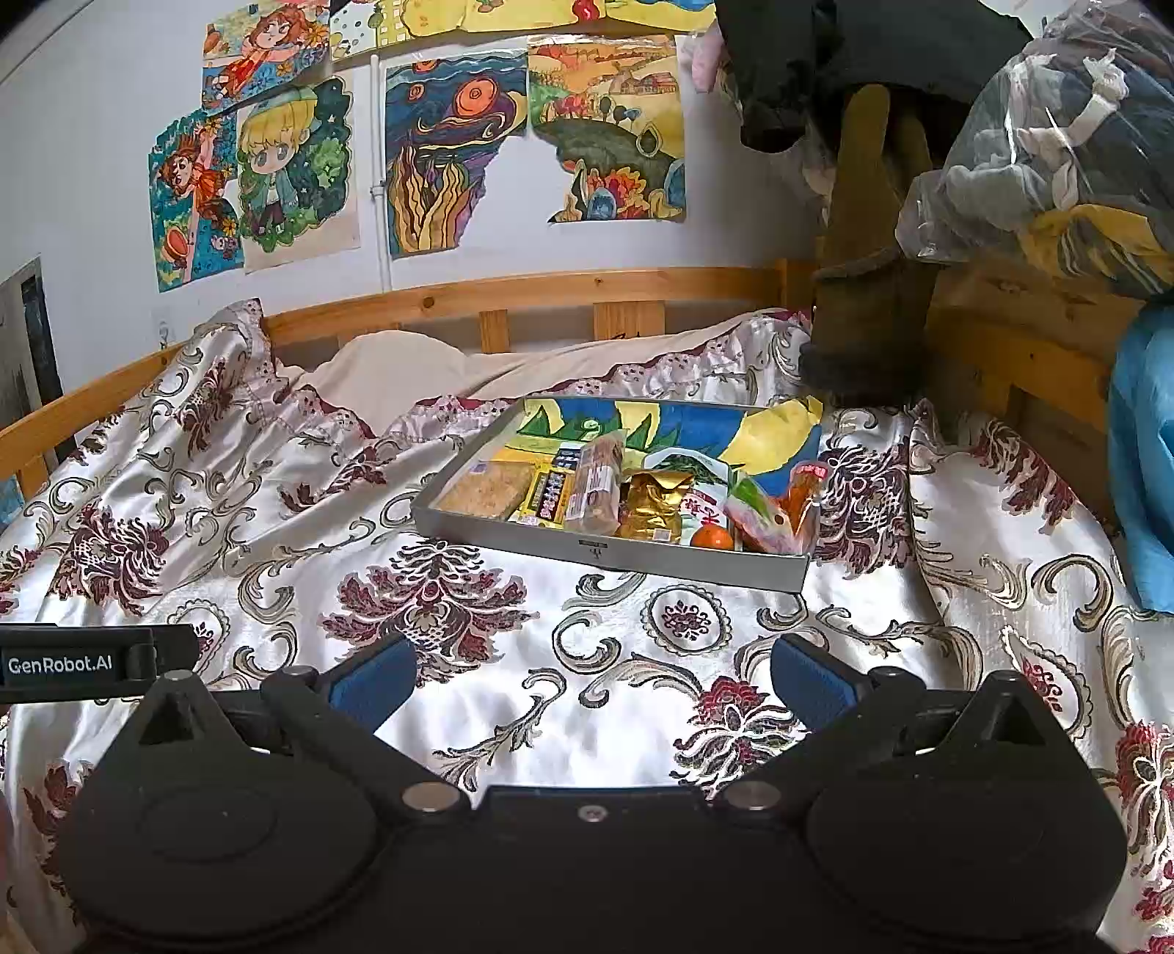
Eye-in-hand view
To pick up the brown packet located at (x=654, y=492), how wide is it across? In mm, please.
47
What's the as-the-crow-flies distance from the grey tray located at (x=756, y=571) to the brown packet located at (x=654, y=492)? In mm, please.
119
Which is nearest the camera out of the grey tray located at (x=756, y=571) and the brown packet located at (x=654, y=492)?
grey tray
